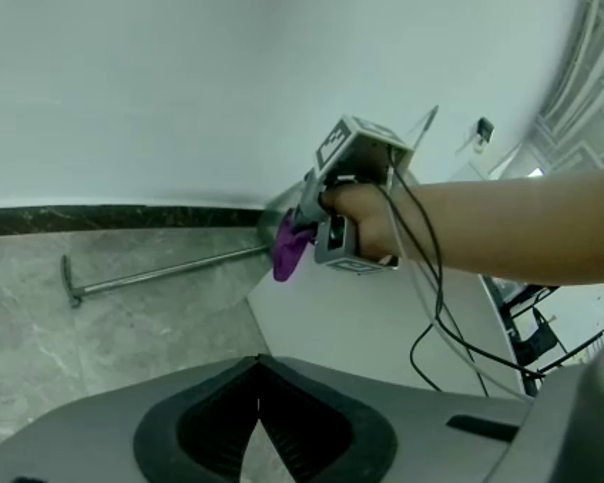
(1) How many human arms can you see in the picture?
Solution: There is one human arm in view.
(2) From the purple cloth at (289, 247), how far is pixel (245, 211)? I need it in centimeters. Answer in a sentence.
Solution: It comes to 43.8 centimeters.
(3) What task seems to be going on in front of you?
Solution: Someone seems to be using a hand-held gripper to move or handle a piece of fabric, perhaps to wipe something.
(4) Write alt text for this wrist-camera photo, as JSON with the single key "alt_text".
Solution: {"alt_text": "A person's hand holds a gripper device with black-and-white markers and a purple cloth at its tip, near a white surface, with a metal rod on the grey floor beyond."}
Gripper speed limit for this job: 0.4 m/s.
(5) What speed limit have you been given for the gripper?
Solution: The gripper's speed limit is 0.4 m/s.
